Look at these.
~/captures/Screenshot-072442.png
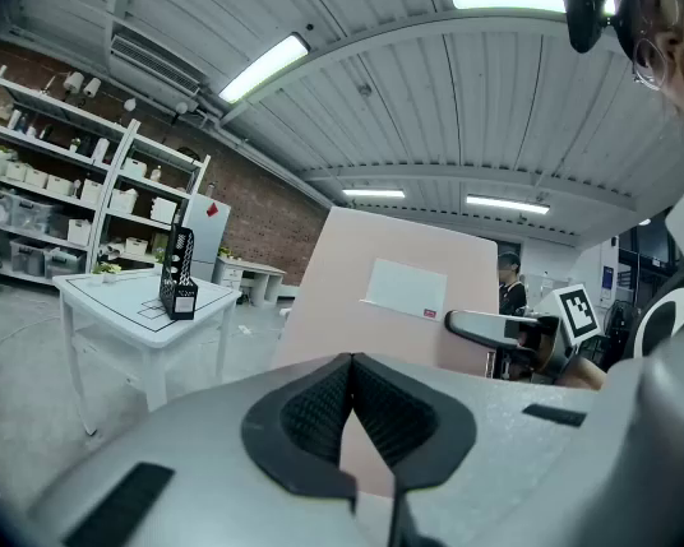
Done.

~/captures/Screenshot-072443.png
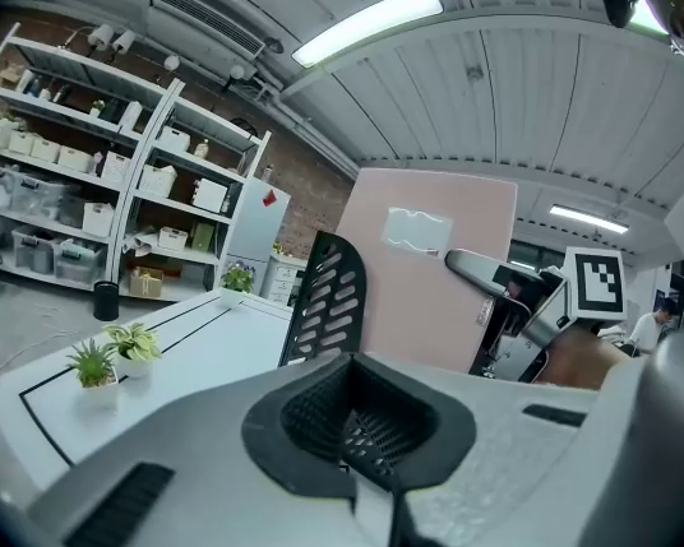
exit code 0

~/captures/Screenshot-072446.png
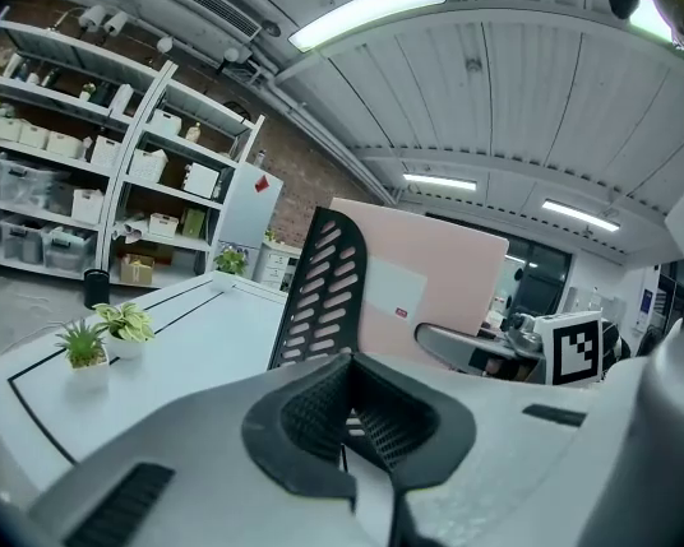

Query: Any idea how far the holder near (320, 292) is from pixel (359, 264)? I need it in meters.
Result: 0.07
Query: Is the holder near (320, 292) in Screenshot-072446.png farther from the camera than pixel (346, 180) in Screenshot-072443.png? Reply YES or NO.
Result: NO
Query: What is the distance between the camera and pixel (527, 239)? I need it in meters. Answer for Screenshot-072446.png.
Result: 3.22
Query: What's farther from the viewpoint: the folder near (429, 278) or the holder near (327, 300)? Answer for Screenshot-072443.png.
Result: holder
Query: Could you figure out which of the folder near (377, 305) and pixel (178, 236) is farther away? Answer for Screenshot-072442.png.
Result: pixel (178, 236)
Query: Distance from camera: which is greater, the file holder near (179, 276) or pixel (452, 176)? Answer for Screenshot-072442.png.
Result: pixel (452, 176)
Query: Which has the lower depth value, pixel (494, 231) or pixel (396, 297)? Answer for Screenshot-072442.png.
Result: pixel (396, 297)
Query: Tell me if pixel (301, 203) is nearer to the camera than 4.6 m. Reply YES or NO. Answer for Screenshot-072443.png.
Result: YES
